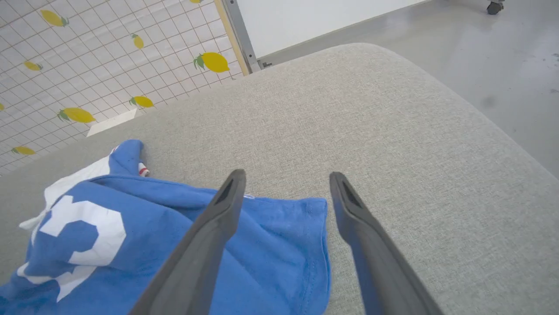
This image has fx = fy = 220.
Prompt: Now find how far the point at (478, 146) is from the point at (386, 35). (Unit: cm)
Response: about 107.4 cm

Prompt: Camera distance of the point at (331, 105), in cm?
Response: about 29.5 cm

Prompt: Is the point at (164, 68) less than 40 cm out from the lens?
Response: no

